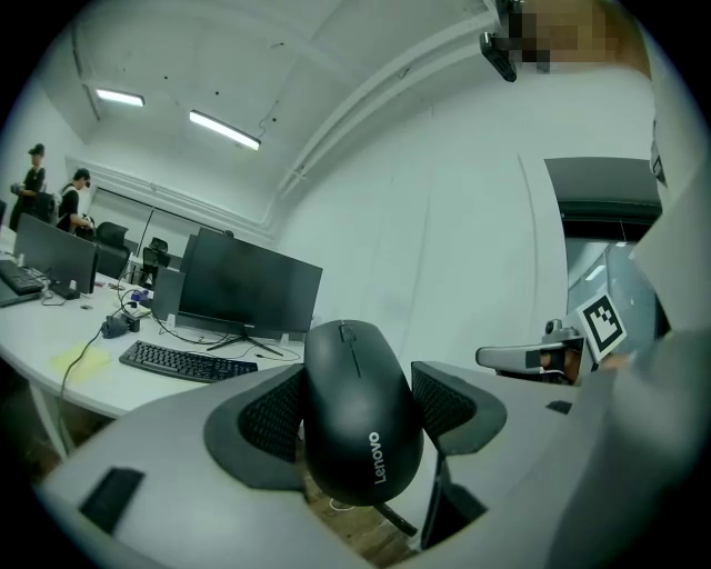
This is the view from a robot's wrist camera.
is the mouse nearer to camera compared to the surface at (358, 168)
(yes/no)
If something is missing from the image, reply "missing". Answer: yes
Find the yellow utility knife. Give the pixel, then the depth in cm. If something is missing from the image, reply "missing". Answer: missing
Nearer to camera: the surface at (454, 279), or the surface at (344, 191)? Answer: The surface at (454, 279) is closest.
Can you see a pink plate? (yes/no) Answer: no
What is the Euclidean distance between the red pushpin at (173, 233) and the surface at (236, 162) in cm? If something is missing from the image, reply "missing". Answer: missing
